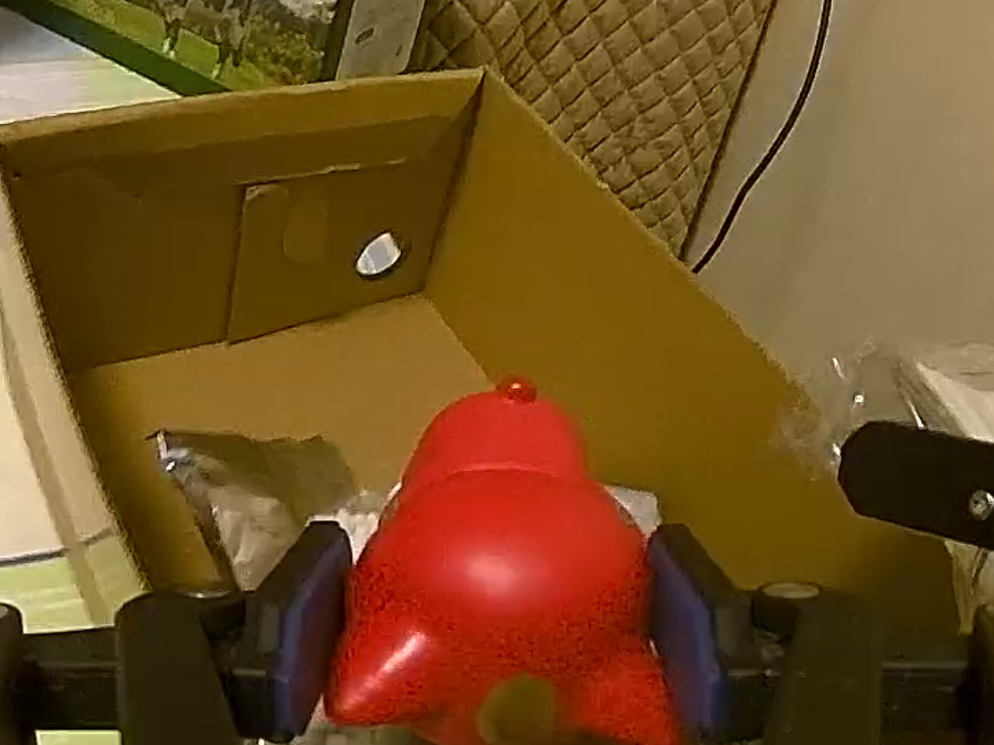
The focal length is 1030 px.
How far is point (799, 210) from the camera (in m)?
0.913
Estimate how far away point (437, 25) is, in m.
0.729
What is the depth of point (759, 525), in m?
0.350
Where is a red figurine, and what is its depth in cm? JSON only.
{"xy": [503, 581], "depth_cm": 12.4}
